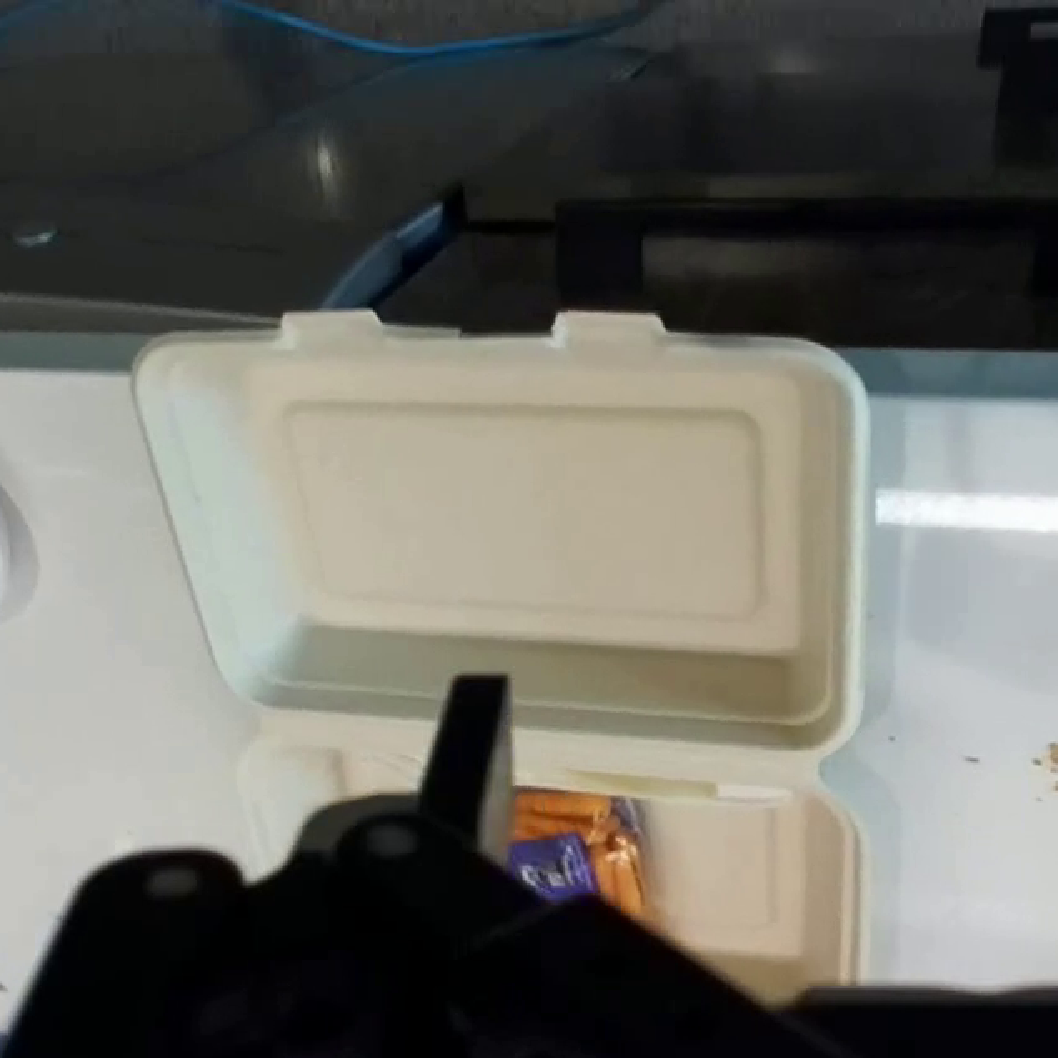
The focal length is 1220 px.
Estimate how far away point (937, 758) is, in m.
0.44
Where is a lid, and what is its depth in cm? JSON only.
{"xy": [553, 510], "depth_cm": 42.1}
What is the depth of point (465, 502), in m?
0.43
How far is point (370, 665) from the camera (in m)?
0.47
